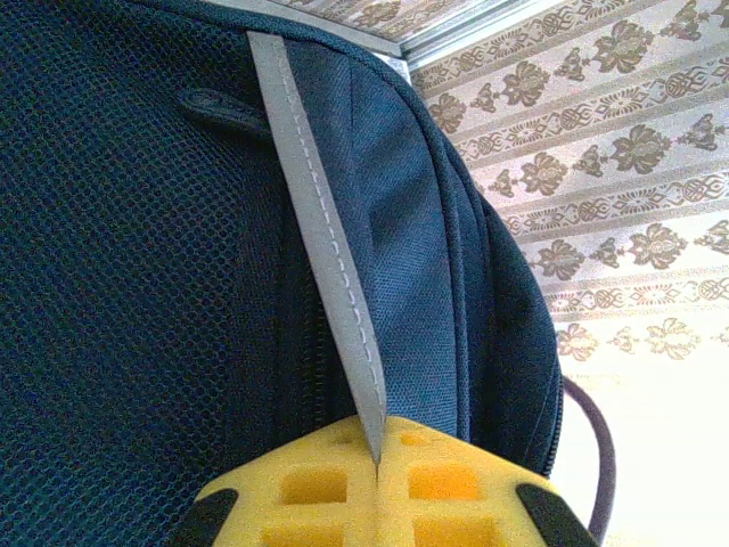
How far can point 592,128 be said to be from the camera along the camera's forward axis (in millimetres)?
646

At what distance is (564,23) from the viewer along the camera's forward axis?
63.4cm

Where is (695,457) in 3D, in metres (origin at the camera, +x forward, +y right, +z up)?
(0.675, 0.503, -0.282)

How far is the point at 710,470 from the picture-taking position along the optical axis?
66.8 cm

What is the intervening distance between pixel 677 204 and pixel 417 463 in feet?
2.291

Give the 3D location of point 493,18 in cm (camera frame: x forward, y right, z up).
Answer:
(66.7, 19.0, 38.7)

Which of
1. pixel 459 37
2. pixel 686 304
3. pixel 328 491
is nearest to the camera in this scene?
pixel 328 491

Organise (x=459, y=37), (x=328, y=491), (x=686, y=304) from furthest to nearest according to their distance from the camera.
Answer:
(x=459, y=37), (x=686, y=304), (x=328, y=491)

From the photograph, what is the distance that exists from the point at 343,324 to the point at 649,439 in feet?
2.674

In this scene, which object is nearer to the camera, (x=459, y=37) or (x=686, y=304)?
(x=686, y=304)

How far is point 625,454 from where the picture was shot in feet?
2.397

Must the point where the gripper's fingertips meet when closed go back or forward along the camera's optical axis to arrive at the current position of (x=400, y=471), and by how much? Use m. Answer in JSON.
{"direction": "back", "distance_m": 0.026}

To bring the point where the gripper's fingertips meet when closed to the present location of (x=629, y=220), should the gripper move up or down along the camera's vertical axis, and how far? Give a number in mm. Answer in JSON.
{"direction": "up", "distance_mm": 113}

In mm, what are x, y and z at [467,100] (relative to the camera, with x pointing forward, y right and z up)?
(742, 166, 291)

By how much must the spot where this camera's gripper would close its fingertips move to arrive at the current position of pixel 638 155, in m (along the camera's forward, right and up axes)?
(0.529, 0.380, 0.202)

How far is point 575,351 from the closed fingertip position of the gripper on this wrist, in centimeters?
73.6

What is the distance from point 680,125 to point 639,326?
29.2 cm

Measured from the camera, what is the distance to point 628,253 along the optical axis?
65.9 cm

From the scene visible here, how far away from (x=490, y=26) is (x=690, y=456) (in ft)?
2.402

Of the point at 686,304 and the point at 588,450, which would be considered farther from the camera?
the point at 588,450

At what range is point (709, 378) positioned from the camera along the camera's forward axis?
25.20 inches

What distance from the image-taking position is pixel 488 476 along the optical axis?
66 millimetres

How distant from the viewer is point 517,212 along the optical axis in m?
0.737

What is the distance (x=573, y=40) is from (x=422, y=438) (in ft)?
2.377

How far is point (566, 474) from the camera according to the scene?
798 mm

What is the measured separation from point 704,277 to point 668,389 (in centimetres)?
18.2
